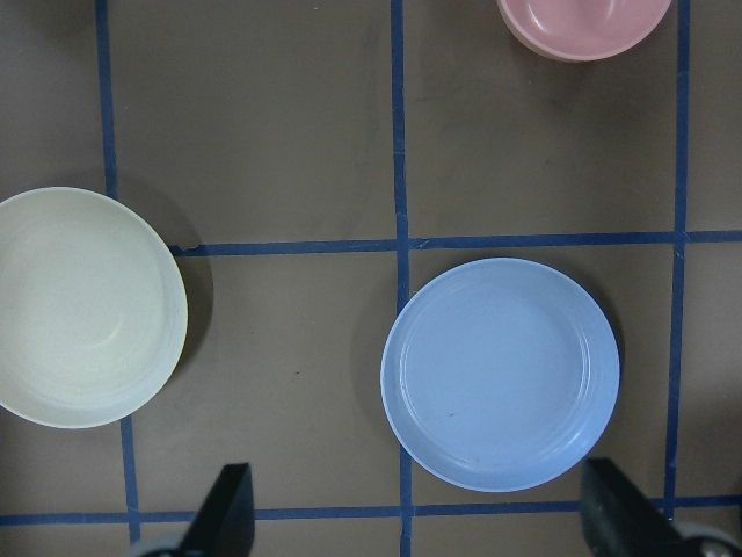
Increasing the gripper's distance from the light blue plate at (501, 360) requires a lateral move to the left.
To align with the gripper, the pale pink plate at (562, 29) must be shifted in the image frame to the left.
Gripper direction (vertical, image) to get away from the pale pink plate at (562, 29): down.
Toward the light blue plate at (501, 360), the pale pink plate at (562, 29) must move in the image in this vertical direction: down.
